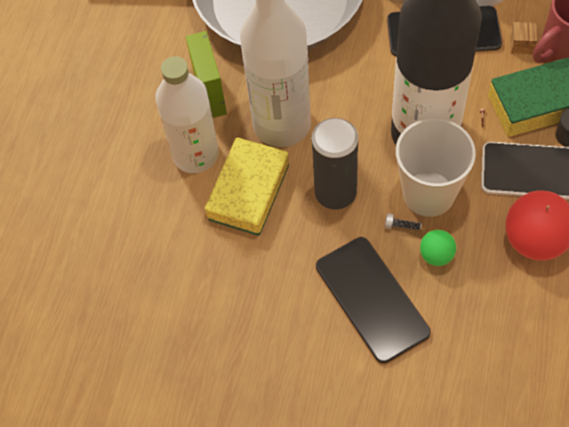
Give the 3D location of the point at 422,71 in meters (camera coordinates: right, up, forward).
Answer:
(0.153, 0.157, 1.119)

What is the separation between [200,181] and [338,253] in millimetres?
203

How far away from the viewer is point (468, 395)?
1138 millimetres

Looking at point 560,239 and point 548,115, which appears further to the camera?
point 548,115

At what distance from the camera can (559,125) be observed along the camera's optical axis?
126.4 centimetres

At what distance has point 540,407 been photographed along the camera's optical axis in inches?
44.38

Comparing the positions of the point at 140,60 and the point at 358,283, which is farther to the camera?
the point at 140,60

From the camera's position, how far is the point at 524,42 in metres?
1.327

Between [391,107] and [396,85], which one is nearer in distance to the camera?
[396,85]

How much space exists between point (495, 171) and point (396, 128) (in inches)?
5.30

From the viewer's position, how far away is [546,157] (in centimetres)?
126.5

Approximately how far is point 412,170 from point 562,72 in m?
0.235

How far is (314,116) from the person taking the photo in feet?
4.333

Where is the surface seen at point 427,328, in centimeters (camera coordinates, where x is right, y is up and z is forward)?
(16.5, -13.3, 116.9)

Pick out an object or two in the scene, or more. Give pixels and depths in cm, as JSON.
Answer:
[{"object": "phone", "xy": [372, 300], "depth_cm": 118.8}, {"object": "ball", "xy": [437, 247], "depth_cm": 118.0}]

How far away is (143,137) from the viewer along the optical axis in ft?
4.329

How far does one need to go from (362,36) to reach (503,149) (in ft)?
0.840

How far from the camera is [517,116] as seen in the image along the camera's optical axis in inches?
49.66
